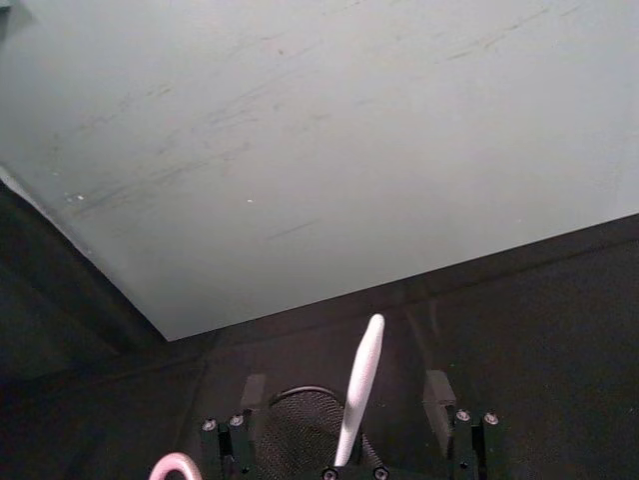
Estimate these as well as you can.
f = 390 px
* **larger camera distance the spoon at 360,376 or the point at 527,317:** point at 527,317
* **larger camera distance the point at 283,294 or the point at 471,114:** point at 283,294
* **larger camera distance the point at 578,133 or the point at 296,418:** point at 578,133
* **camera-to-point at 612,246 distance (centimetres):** 36
